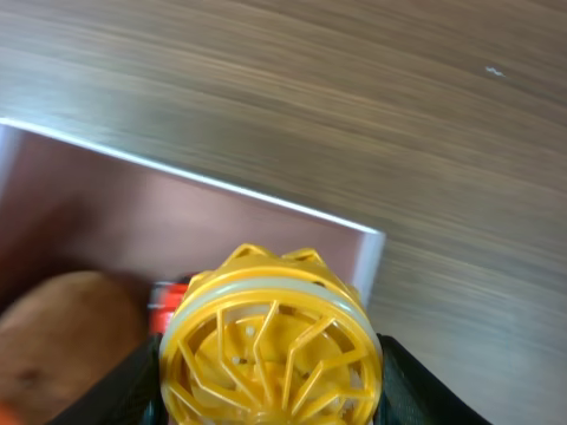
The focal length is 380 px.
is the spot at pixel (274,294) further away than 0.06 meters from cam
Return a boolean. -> True
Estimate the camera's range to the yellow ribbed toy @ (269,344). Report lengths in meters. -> ~0.081 meters.
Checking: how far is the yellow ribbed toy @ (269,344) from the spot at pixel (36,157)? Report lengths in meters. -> ~0.185 meters.
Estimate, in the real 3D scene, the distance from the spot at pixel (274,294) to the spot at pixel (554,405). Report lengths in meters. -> ~0.303 meters.
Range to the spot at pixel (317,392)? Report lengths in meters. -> ~0.082 meters.
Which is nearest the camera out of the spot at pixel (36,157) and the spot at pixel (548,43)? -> The spot at pixel (36,157).
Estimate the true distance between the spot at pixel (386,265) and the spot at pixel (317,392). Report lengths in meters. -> ~0.203 meters.
